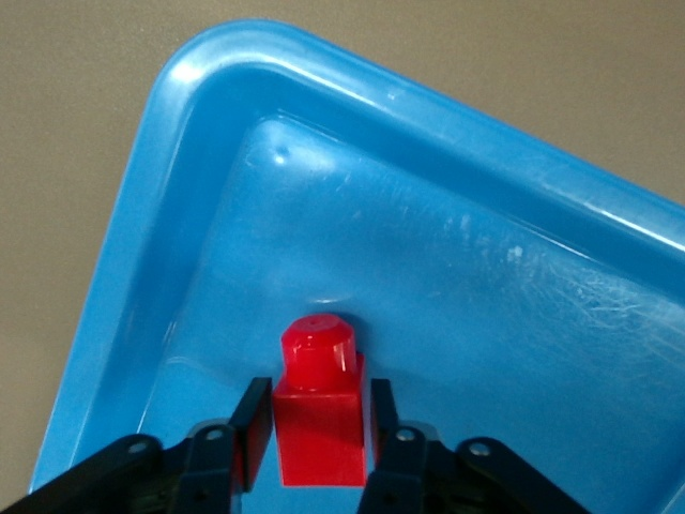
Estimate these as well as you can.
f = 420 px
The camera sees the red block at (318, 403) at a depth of 14.0 centimetres.
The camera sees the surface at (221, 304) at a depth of 16.7 centimetres.
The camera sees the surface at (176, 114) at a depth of 12.6 centimetres.
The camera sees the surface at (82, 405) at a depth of 15.3 centimetres.
